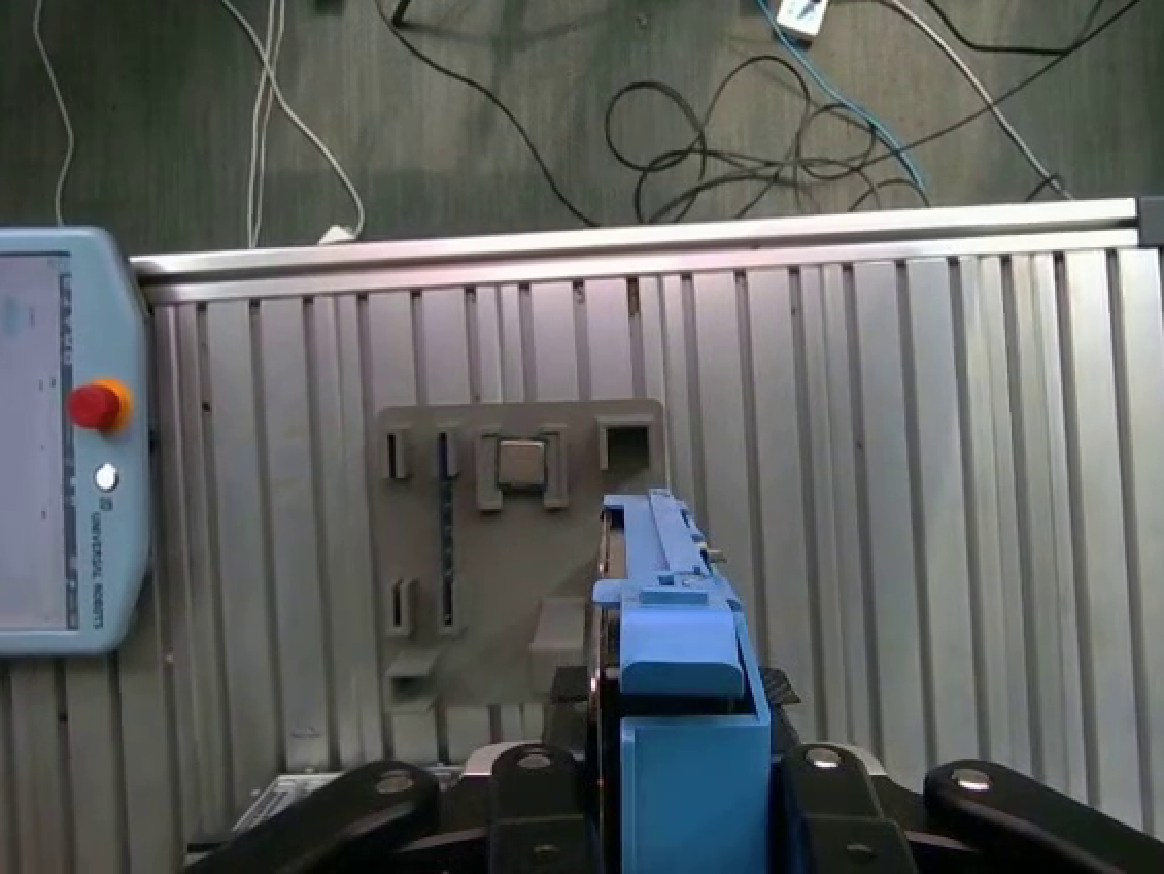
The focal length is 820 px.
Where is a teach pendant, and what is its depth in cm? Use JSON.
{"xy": [40, 444], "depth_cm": 56.3}
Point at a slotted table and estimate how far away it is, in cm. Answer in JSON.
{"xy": [946, 501], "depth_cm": 60.4}
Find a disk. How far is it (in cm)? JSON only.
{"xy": [680, 699], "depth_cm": 12.1}
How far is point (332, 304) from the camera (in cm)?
60.3
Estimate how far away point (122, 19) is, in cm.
145.9
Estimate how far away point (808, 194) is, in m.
1.459
